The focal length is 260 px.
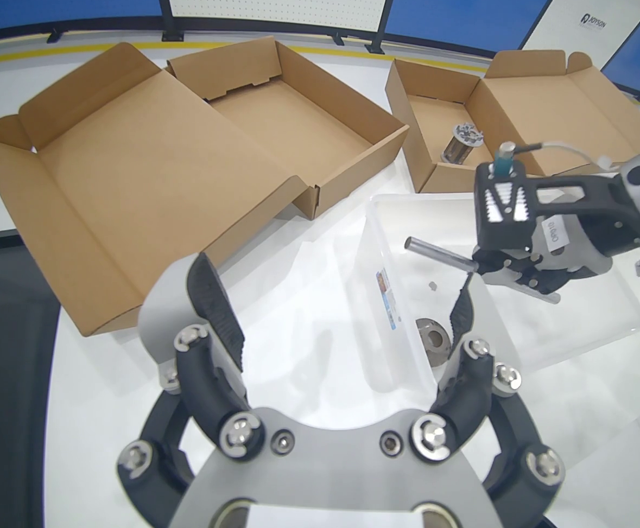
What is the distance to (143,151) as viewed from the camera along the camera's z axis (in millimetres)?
310

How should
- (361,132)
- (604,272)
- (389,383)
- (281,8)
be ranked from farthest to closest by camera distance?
1. (281,8)
2. (361,132)
3. (389,383)
4. (604,272)

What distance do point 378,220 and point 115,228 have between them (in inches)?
11.10

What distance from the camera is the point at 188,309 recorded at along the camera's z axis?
0.084m

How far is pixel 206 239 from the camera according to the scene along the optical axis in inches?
10.59

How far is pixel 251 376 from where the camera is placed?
10.25 inches

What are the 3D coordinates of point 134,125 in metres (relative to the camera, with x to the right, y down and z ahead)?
(-0.239, -0.178, 0.323)

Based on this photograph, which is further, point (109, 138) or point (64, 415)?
point (109, 138)

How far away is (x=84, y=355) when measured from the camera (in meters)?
0.250

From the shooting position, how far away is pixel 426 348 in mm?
287

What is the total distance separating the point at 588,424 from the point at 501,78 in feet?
2.155

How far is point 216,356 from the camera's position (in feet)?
0.279

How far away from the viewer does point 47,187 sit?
287mm

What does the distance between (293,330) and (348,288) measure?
84mm

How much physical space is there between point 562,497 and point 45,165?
27.98 inches

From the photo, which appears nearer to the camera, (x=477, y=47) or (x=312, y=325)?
(x=312, y=325)

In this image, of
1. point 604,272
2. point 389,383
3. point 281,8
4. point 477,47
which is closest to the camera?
point 604,272

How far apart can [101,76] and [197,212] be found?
0.804 ft

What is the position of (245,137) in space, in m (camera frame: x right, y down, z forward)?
(-0.091, -0.155, 0.313)

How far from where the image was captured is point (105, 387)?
9.42 inches

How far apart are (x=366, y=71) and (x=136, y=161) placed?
164.5 centimetres

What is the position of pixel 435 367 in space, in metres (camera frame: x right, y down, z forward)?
(0.131, 0.118, 0.290)
